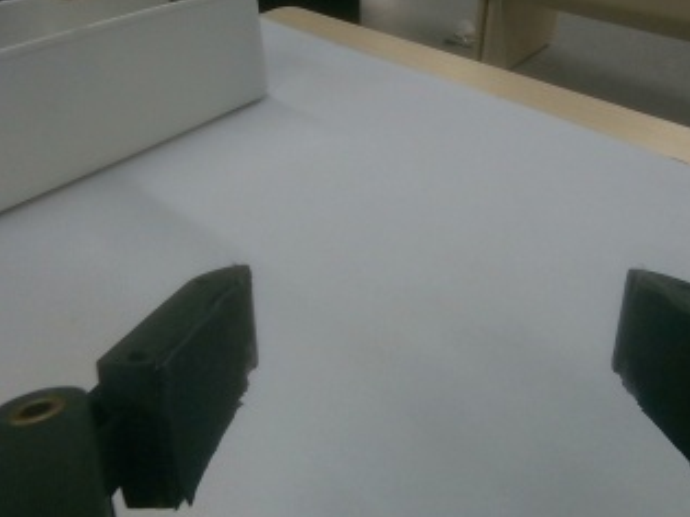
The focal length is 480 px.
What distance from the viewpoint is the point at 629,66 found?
6.250 feet

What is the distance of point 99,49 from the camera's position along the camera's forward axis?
0.317 meters

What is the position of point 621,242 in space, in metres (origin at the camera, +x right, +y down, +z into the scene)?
(0.166, -0.010, 0.271)

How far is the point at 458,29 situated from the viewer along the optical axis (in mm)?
2322

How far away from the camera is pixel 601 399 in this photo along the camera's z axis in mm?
204

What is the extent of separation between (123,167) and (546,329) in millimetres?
311

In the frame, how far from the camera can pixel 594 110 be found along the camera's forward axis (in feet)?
1.373

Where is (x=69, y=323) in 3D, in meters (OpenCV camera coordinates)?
(-0.144, 0.034, 0.264)

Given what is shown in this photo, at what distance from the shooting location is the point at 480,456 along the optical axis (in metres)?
0.193

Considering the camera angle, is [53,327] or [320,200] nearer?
[53,327]

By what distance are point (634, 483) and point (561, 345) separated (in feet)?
0.222

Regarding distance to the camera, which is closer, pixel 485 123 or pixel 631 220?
pixel 631 220

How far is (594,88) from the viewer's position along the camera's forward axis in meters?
1.794

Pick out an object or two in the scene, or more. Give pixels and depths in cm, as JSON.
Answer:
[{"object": "white bin", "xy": [69, 108], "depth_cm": 32.3}]

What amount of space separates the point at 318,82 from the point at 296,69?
37 mm

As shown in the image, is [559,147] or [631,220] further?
[559,147]

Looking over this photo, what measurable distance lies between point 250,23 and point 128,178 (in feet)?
0.499

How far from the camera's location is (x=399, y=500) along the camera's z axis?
7.29 inches
